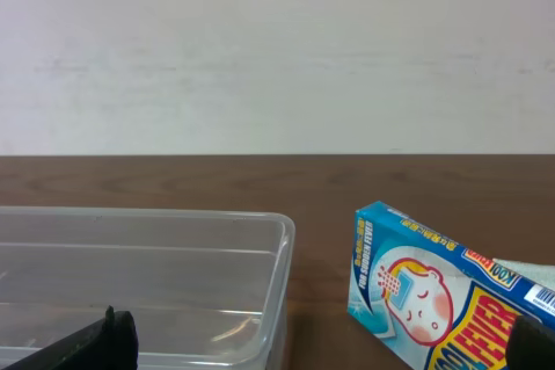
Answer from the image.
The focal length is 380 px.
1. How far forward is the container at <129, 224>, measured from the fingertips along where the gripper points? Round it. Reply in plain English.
Along where the gripper points, the separation between its tips and the container at <129, 224> is 20 centimetres.
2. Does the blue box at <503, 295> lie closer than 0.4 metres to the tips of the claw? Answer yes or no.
Yes
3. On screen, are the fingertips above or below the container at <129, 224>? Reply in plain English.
The fingertips appear below the container at <129, 224> in the 2D image.
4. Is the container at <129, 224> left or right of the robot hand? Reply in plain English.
To grasp the container at <129, 224>, the jaws have to slide left.
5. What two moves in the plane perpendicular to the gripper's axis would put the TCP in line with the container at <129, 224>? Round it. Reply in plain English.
Aligning the claw with the container at <129, 224> in the end effector's frame takes 16 centimetres left and 7 centimetres down.
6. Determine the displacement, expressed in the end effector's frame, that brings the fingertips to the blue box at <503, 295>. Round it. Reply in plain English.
In the end effector's own frame, reaching the blue box at <503, 295> takes a move of 10 centimetres right, 6 centimetres down and 9 centimetres forward.
